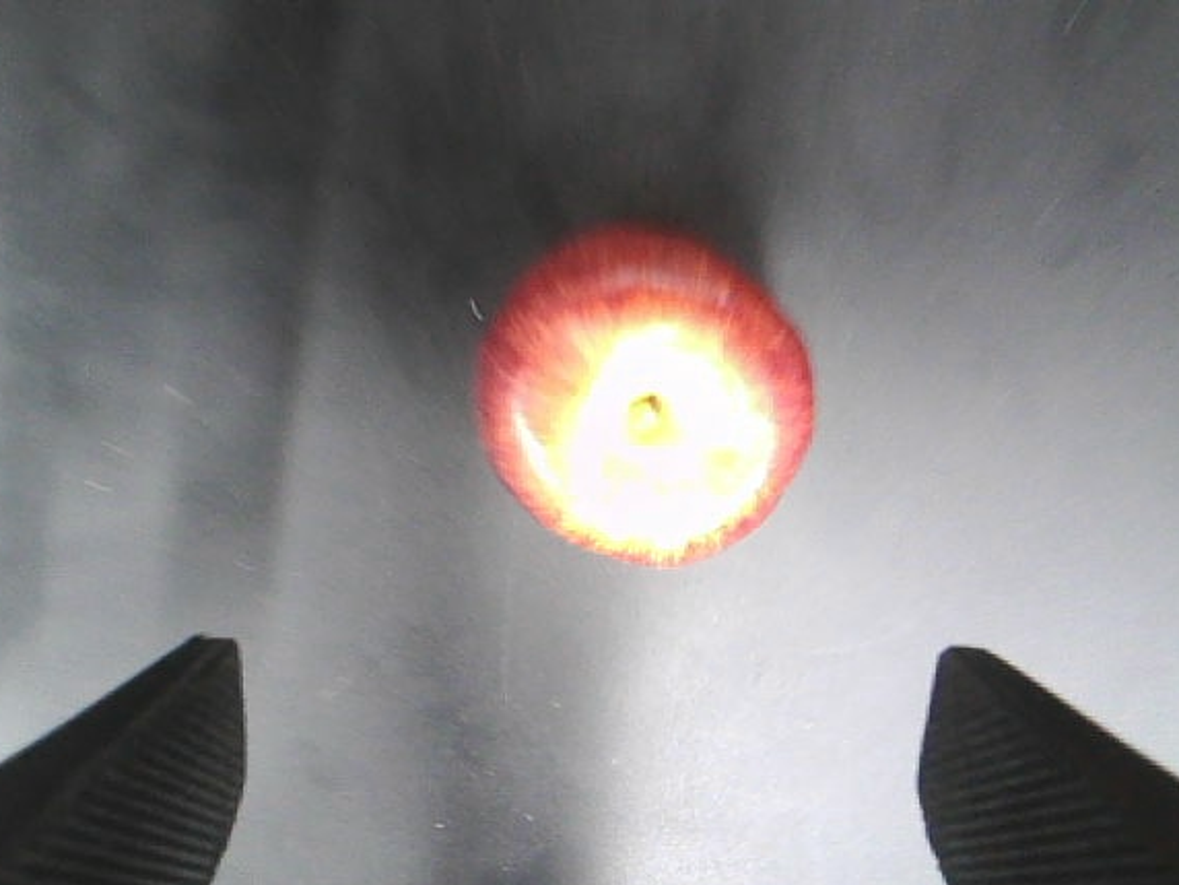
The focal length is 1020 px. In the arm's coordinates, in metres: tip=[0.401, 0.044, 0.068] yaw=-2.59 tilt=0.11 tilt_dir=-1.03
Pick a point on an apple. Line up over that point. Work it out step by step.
Apple: at (648, 390)
Where the gripper would land: (597, 486)
Gap right in the picture ~ 0.009 m
Gap up in the picture ~ 0.021 m
Picture right, in the arm's axes = (cos(yaw), sin(yaw)) = (cos(-2.59), sin(-2.59)) = (-0.852, -0.524)
Picture up, in the arm's axes = (-sin(yaw), cos(yaw)) = (0.524, -0.852)
Move = gap right * picture right + gap up * picture up = 0.009 * (-0.852, -0.524) + 0.021 * (0.524, -0.852) = (0.003, -0.023) m
Target = tip + move = (0.401, 0.044) + (0.003, -0.023) = (0.404, 0.021) m
Length of the move = sqrt(0.003**2 + (-0.023)**2) = 0.023 m
Lined up before the move (within 0.02 m)? 0.023 >= 0.02, so no
